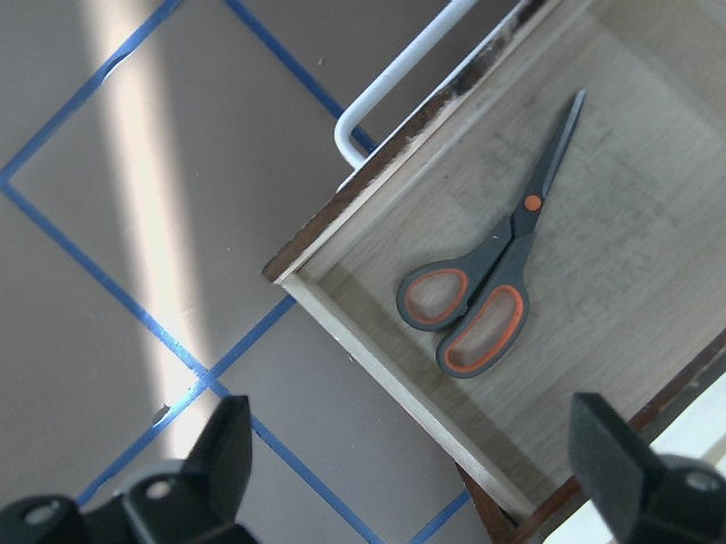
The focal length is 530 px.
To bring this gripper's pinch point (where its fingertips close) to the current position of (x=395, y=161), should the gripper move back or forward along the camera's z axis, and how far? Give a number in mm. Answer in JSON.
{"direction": "forward", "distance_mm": 117}

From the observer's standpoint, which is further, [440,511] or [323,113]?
[440,511]

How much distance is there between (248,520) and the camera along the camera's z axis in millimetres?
472

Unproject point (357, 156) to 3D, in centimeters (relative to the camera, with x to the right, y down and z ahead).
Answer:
(-0.8, -6.5, 30.4)

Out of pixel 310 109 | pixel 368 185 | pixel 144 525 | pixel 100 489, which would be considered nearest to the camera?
pixel 144 525

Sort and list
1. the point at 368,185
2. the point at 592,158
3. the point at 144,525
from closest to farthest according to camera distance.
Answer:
the point at 144,525
the point at 368,185
the point at 592,158

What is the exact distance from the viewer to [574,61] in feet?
1.090

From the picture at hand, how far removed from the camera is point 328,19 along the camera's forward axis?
1.400 feet

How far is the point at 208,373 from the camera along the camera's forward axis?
455 millimetres

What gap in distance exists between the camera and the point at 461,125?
0.975 feet

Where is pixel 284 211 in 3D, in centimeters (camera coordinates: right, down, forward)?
(-7.3, -4.9, 44.2)

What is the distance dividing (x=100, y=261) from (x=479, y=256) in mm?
314

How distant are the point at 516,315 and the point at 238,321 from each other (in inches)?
9.33

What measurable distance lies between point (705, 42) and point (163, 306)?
437mm

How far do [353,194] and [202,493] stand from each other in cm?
19.1

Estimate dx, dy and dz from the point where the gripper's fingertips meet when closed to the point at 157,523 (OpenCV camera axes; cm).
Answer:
(-4.7, 0.3, -7.1)

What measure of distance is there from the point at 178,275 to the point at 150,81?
0.160 meters

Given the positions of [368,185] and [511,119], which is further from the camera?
[511,119]

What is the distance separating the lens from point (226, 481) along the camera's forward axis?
0.121m

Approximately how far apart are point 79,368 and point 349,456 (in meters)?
0.244

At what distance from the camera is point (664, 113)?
33.1cm

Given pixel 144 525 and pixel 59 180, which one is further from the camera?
pixel 59 180

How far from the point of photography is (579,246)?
335 mm

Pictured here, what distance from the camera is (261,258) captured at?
0.446 meters

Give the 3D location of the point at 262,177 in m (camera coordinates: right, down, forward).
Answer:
(-0.091, -0.077, 0.439)

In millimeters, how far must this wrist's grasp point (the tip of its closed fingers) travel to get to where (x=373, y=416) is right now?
318

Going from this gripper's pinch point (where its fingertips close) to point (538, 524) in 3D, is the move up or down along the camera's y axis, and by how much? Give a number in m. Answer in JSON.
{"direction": "down", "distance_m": 0.088}
